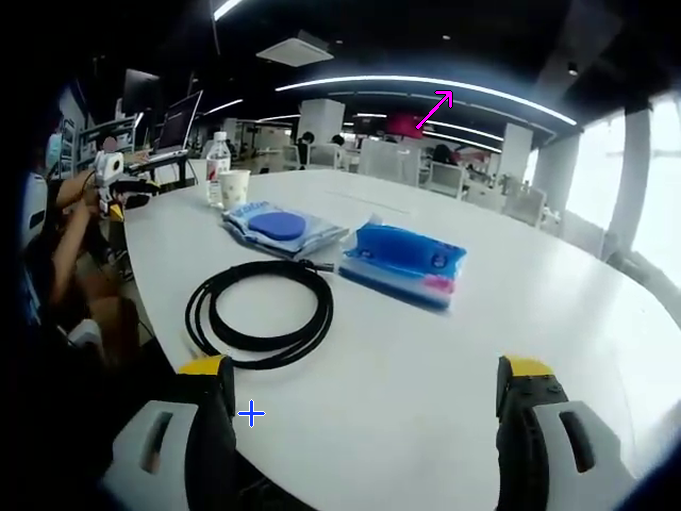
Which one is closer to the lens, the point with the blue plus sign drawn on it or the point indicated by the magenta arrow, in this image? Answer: point with the blue plus sign drawn on it
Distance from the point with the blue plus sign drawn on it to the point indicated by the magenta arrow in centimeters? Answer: 519.7
